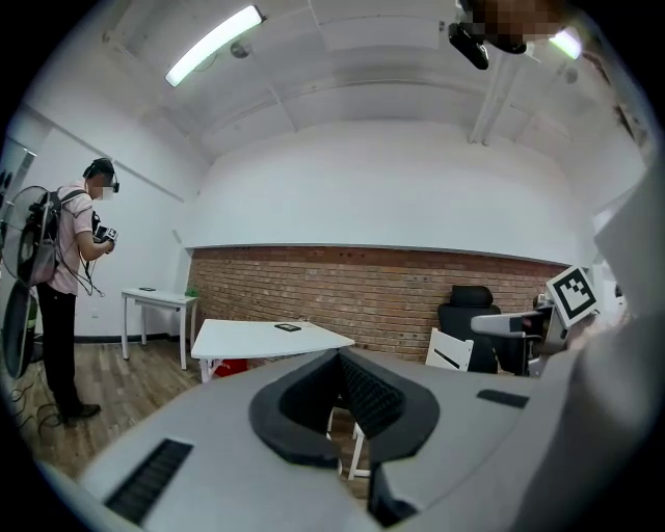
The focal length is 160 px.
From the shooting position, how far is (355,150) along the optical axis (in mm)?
1392

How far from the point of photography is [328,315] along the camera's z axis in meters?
1.30

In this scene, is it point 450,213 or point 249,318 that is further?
point 249,318

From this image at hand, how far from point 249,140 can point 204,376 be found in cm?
288.2

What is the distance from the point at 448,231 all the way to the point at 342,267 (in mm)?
926

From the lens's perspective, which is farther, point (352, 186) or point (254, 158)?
point (254, 158)

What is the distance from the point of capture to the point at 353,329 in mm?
1232

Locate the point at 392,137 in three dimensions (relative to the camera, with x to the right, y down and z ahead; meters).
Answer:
(0.620, -1.392, 1.328)

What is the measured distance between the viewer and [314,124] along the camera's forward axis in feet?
5.27

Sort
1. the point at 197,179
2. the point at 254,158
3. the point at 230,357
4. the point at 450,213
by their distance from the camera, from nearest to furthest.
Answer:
the point at 230,357 < the point at 450,213 < the point at 254,158 < the point at 197,179

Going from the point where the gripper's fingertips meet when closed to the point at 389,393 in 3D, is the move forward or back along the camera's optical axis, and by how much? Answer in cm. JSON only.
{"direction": "back", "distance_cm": 5.4}

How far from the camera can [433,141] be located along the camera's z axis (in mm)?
1211

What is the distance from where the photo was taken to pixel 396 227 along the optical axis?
1.16 meters

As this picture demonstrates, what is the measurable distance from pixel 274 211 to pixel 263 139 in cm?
147.3

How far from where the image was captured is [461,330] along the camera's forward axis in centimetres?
88.4

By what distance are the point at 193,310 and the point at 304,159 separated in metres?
2.32

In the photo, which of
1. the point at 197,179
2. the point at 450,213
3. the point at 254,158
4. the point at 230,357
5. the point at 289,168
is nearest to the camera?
the point at 230,357

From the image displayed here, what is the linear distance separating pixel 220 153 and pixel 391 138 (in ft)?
9.04

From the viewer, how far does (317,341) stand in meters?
0.82

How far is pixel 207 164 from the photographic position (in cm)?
202.1

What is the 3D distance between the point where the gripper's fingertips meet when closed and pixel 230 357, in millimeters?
606

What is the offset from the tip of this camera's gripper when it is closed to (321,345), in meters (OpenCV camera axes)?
(-0.072, 0.347, 0.645)

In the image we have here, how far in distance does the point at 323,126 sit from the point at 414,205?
5.180ft

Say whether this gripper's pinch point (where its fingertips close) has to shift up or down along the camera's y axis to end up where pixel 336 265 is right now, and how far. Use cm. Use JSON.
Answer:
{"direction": "up", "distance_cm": 7.3}

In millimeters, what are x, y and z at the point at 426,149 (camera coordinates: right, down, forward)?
(931, -1199, 1215)

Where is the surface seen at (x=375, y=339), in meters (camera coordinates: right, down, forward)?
(0.334, 0.578, 1.176)

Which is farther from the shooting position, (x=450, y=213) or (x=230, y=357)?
(x=450, y=213)
